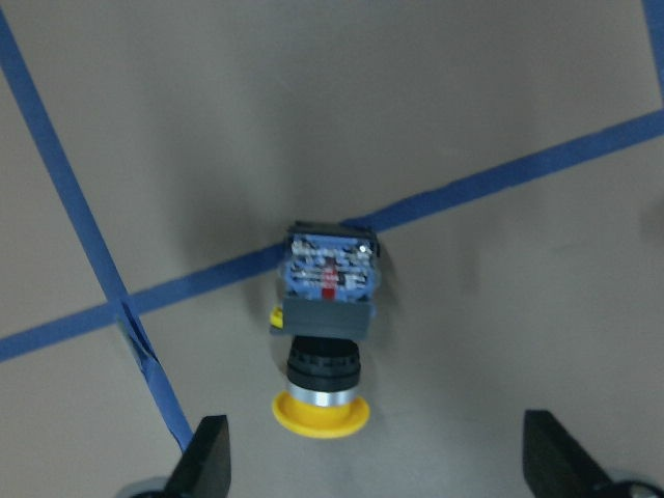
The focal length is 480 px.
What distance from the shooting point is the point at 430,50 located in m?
0.19

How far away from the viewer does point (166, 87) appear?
195mm

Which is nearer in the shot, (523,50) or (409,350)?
(523,50)

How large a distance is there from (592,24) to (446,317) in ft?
0.43

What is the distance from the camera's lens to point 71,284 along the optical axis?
21.3 centimetres

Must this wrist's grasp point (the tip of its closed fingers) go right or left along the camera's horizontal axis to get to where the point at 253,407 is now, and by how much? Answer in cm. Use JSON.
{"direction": "left", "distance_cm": 5.0}

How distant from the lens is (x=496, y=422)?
22.0 centimetres

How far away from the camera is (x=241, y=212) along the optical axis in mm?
205

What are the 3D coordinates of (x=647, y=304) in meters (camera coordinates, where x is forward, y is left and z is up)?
(0.206, -0.135, -0.023)

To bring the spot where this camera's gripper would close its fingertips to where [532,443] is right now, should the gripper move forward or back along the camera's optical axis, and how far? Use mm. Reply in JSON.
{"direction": "back", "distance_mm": 23}

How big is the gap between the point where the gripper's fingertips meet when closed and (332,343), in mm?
36

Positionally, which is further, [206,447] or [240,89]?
[240,89]

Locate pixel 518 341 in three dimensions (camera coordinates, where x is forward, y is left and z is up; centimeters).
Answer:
(21.1, -8.1, -4.0)

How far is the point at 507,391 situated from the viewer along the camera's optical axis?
0.710ft

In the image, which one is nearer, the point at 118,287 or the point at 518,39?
the point at 518,39

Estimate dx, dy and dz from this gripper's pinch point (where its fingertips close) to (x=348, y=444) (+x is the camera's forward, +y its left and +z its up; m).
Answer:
(0.065, 0.006, -0.033)

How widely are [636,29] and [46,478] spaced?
1.077 feet

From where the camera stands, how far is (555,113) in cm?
19.2

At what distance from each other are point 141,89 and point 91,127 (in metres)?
0.03

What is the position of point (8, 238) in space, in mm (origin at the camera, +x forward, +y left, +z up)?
(209, 142, 6)

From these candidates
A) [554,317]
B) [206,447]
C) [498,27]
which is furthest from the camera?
[554,317]

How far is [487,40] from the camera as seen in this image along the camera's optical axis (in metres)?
0.19

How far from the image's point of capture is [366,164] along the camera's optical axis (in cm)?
19.9

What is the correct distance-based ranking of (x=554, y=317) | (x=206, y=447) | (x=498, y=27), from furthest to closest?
1. (x=554, y=317)
2. (x=498, y=27)
3. (x=206, y=447)

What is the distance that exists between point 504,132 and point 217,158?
0.12 metres

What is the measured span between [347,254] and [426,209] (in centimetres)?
4.6

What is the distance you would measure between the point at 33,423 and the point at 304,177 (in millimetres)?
174
